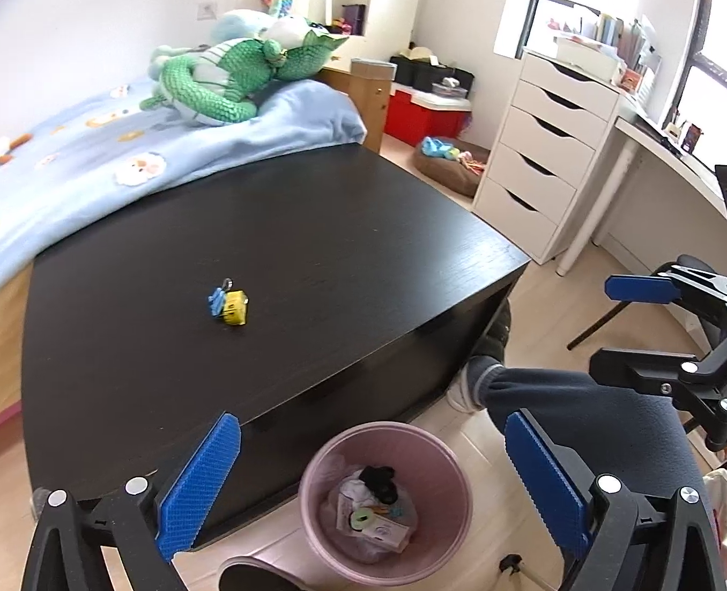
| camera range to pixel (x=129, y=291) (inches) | 11 |
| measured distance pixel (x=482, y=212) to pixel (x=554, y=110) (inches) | 20 |
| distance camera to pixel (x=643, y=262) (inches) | 44 |
